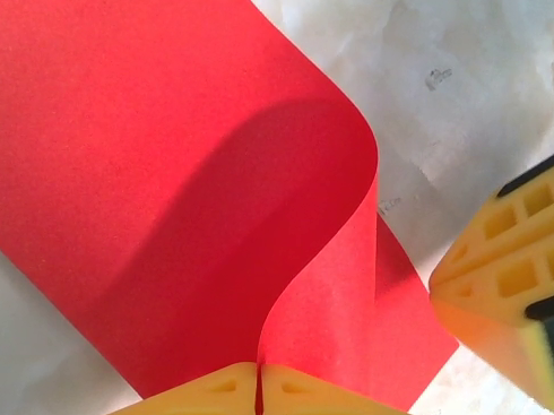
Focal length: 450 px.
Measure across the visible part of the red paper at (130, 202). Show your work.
Physical size: about 10.0 cm
Opposite edges: (39, 289), (295, 48)
Size in pixels = sqrt((295 - 39)^2 + (289 - 48)^2) = 352 px
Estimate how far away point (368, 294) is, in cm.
12.9
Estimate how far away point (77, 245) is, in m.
0.111
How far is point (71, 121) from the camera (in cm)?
11.1
